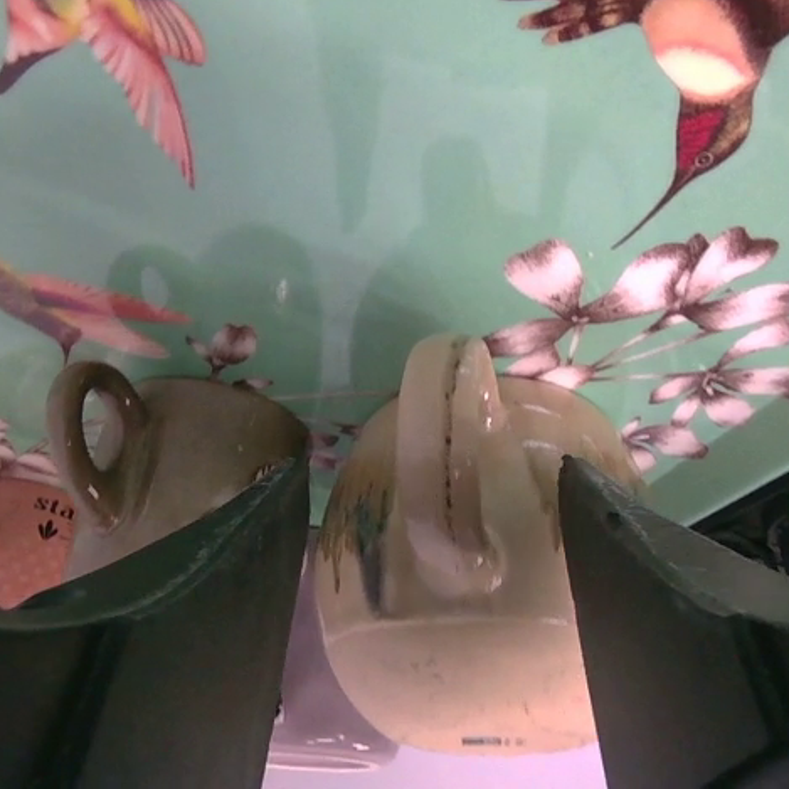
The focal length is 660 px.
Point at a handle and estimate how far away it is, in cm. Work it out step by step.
Location: (103, 493)
Opposite edges: (98, 362), (98, 527)
Size in pixels = 527 - 362 = 165 px
Physical size ~ 4.4 cm
Distance = focal length * physical size / size in pixels = 660 * 4.4 / 165 = 17.6 cm
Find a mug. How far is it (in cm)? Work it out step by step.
Location: (185, 443)
Opposite edges: (61, 472), (306, 440)
Size in pixels = sqrt((306 - 61)**2 + (472 - 440)**2) = 247 px
Physical size ~ 7.3 cm
Distance = focal length * physical size / size in pixels = 660 * 7.3 / 247 = 19.5 cm
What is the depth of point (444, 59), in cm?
11.6
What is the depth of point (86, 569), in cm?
17.3
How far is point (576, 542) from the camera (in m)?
0.13
